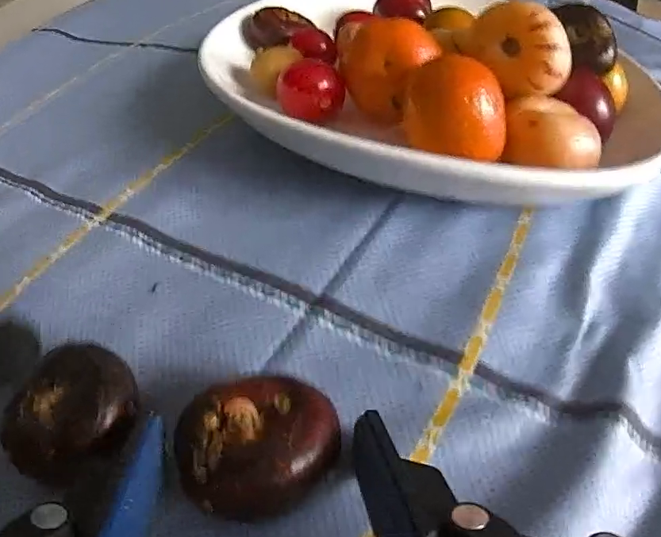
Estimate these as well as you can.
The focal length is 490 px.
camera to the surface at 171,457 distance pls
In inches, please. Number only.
4.8

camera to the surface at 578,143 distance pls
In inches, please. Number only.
6.5

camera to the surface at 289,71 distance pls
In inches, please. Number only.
8.1

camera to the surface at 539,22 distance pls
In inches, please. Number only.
6.8

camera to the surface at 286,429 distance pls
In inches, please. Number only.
4.2

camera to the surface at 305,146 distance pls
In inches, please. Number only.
6.9

